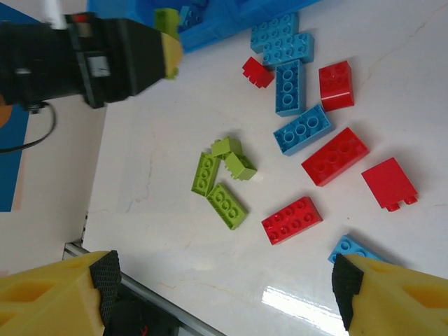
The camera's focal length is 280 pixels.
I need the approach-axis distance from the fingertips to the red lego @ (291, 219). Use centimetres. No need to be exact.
19

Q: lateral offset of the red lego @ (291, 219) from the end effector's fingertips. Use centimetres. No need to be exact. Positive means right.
8

